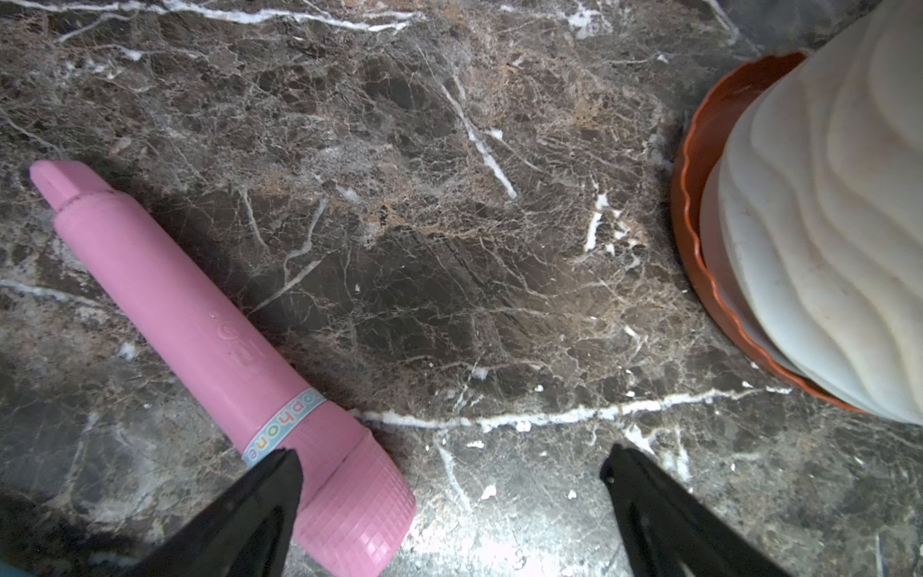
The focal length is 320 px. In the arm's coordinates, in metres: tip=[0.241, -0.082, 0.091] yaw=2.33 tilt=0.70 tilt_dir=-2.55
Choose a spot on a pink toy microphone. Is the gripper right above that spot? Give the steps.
Pink toy microphone: pixel (199, 340)
Spot straight below the gripper: (434, 415)
Offset right in the image ≈ -0.101 m
Offset up in the image ≈ 0.036 m
Image right, in the arm's axes = (cos(yaw), sin(yaw)) = (cos(2.33), sin(2.33)) = (-0.688, 0.725)
Image up, in the arm's axes = (-sin(yaw), cos(yaw)) = (-0.725, -0.688)
Move = offset right × image right + offset up × image up = -0.101 × (-0.688, 0.725) + 0.036 × (-0.725, -0.688) = (0.043, -0.098) m
Goal = tip + move = (0.241, -0.082) + (0.043, -0.098) = (0.284, -0.180) m
Distance to move = √(0.043² + (-0.098)²) = 0.107 m
Lined up (within 0.02 m)? 0.107 ≥ 0.02, so no
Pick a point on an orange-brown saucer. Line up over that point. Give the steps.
Orange-brown saucer: pixel (698, 199)
Spot straight below the gripper: (434, 415)
Offset right in the image ≈ 0.171 m
Offset up in the image ≈ 0.120 m
Image right, in the arm's axes = (cos(yaw), sin(yaw)) = (cos(2.33), sin(2.33)) = (-0.688, 0.725)
Image up, in the arm's axes = (-sin(yaw), cos(yaw)) = (-0.725, -0.688)
Move = offset right × image right + offset up × image up = 0.171 × (-0.688, 0.725) + 0.120 × (-0.725, -0.688) = (-0.205, 0.041) m
Goal = tip + move = (0.241, -0.082) + (-0.205, 0.041) = (0.036, -0.041) m
Distance to move = √((-0.205)² + 0.041²) = 0.209 m
Lined up already (within 0.02 m)? 0.209 ≥ 0.02, so no
